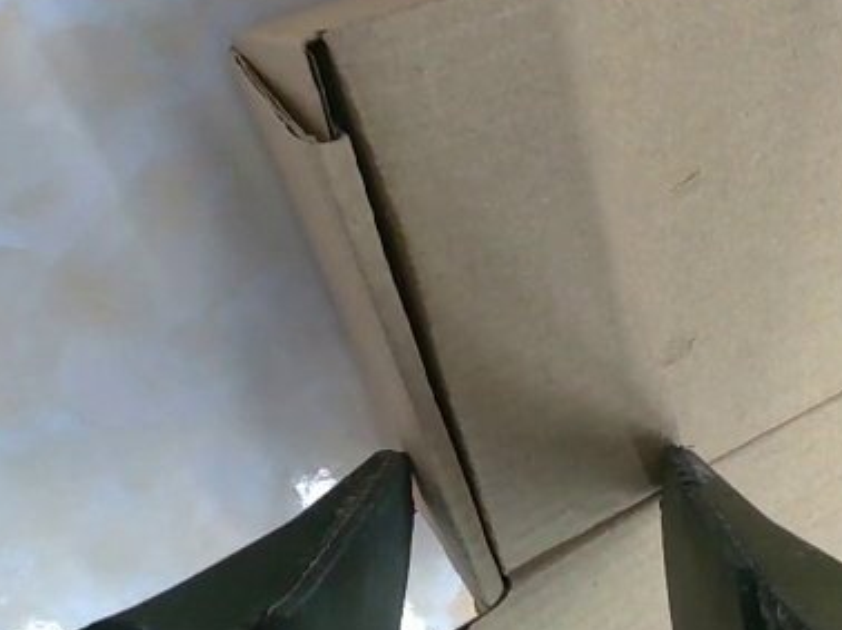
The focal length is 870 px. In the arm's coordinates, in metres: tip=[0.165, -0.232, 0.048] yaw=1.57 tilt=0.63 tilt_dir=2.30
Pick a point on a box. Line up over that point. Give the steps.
Box: at (800, 168)
Spot straight below the gripper: (533, 471)
Error right in the picture ~ 0.039 m
Error up in the picture ~ 0.050 m
Picture right, in the arm's axes = (cos(yaw), sin(yaw)) = (cos(1.57), sin(1.57)) = (0.001, 1.000)
Picture up, in the arm's axes = (-sin(yaw), cos(yaw)) = (-1.000, 0.001)
Move = error right * picture right + error up * picture up = 0.039 * (0.001, 1.000) + 0.050 * (-1.000, 0.001) = (-0.050, 0.039) m
Goal = tip + move = (0.165, -0.232) + (-0.050, 0.039) = (0.115, -0.193) m
Length of the move = sqrt((-0.050)**2 + 0.039**2) = 0.063 m
Lined up to begin with (within 0.02 m)? 0.063 >= 0.02, so no
